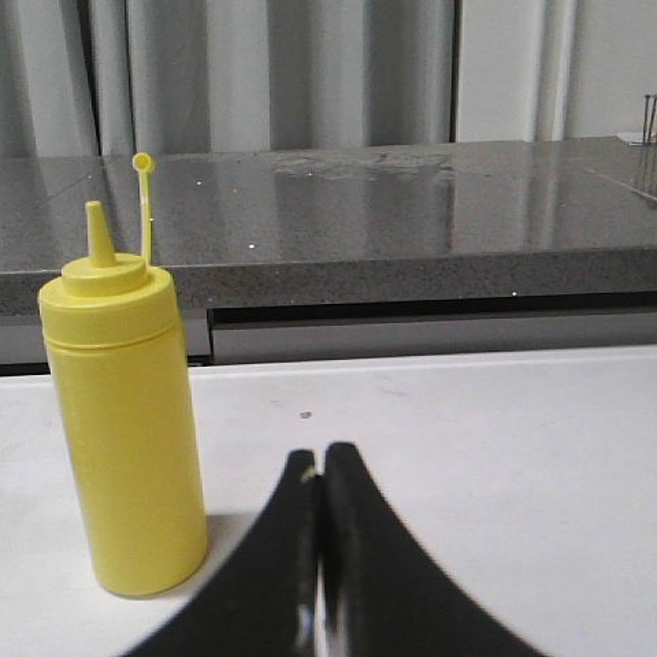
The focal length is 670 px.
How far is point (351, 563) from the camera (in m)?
0.077
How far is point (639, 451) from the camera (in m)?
0.461
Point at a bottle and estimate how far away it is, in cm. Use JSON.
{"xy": [114, 338], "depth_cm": 30.2}
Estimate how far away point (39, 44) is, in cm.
106.6
